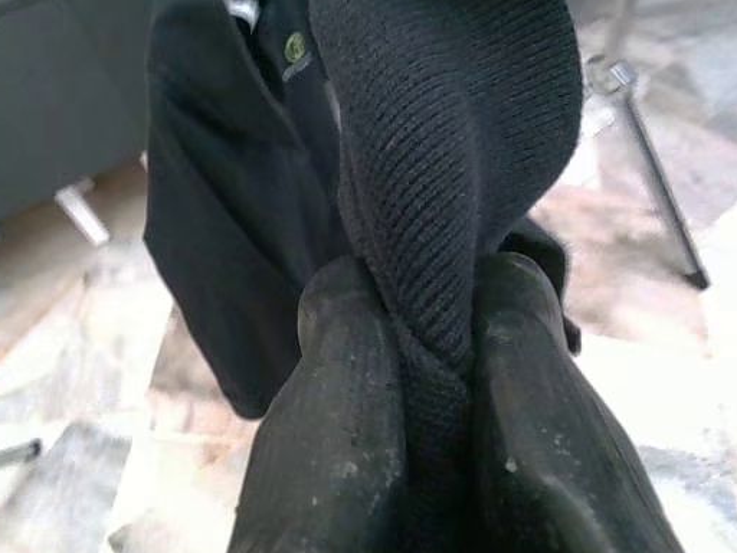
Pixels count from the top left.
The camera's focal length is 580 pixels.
(1) Quick check: how far is the spot at pixel (363, 141) from the spot at pixel (366, 370)?
[a] 0.7 centimetres [b] 5.6 centimetres [c] 1.4 centimetres [d] 2.8 centimetres
Solution: [d] 2.8 centimetres
(2) Which one is more in the foreground, the spot at pixel (156, 363) or the spot at pixel (363, 141)?
[a] the spot at pixel (156, 363) [b] the spot at pixel (363, 141)
Solution: [b] the spot at pixel (363, 141)
(3) From the viewpoint of this shot, is the spot at pixel (405, 134) under 3.6 centimetres away?
[a] Yes [b] No
Solution: [b] No
(4) How far does the spot at pixel (366, 370) lie from the point of view of this shot?
[a] 3.9 centimetres [b] 6.1 centimetres
Solution: [b] 6.1 centimetres
(5) The spot at pixel (87, 287) is how far from the camera?
[a] 123.0 centimetres [b] 259.2 centimetres
Solution: [a] 123.0 centimetres
